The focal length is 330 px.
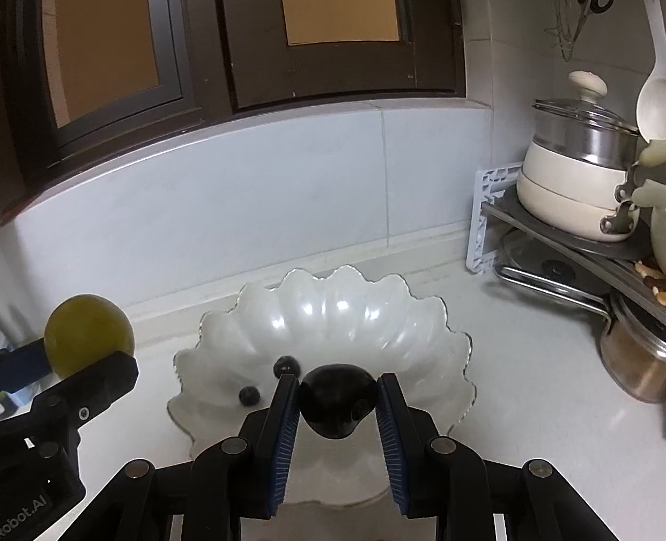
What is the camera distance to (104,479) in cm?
24.0

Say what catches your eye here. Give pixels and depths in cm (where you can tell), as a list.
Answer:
- corner rack (638, 289)
- dark purple-black fruit (338, 400): 10.7 cm

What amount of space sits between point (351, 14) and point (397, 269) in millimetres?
392

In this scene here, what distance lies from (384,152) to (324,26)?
0.675 feet

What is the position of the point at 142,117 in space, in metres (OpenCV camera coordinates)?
(-0.289, -0.240, 0.407)

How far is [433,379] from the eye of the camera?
0.296m

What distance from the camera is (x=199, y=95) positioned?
0.363m

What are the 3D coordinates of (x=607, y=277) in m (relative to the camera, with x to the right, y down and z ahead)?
(0.279, 0.001, 0.252)

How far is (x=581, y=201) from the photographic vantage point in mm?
277

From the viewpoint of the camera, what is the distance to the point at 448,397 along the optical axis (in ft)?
0.855

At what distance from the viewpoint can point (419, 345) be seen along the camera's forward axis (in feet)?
1.091

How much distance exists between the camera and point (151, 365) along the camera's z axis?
1.270 ft

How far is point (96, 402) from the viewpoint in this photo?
9.5 cm

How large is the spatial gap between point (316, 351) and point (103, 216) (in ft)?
1.025

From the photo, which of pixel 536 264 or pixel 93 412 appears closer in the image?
pixel 93 412

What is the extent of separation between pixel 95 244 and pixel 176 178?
14.2cm

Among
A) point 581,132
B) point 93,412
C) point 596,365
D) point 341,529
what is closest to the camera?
point 93,412

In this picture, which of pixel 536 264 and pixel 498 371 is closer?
pixel 498 371
